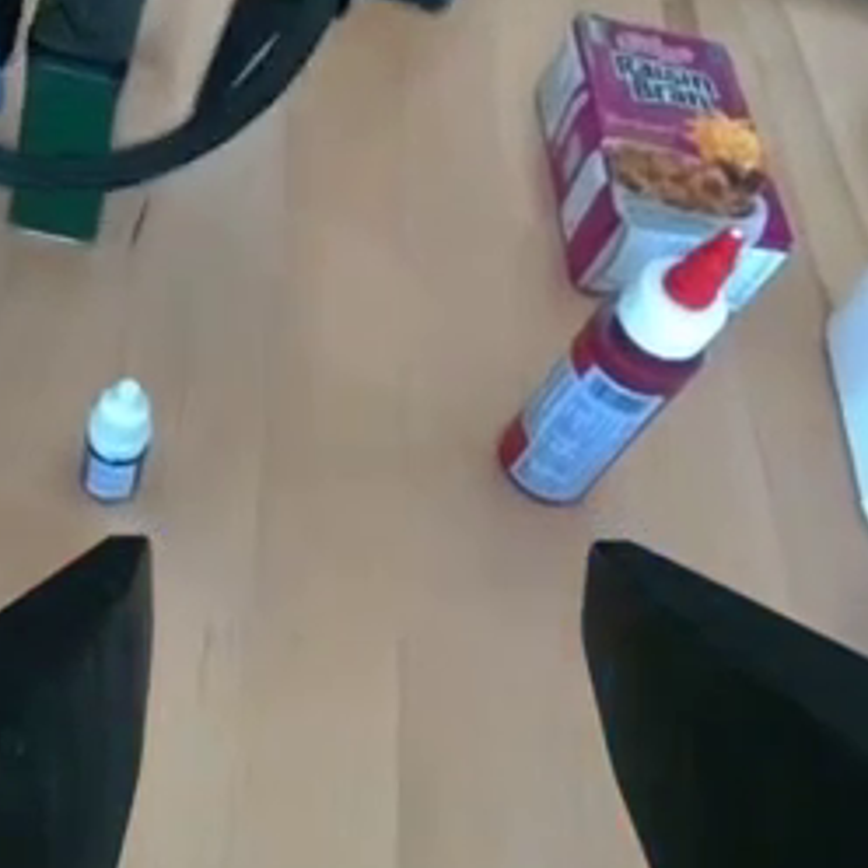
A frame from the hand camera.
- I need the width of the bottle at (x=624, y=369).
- 0.032 metres
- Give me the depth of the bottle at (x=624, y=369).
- 0.330 metres
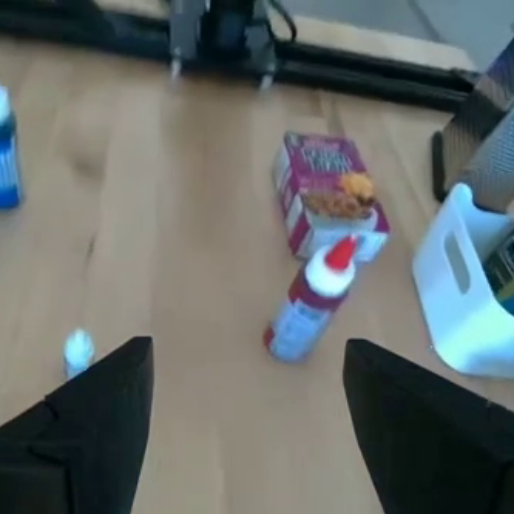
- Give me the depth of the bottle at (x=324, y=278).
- 0.301 metres
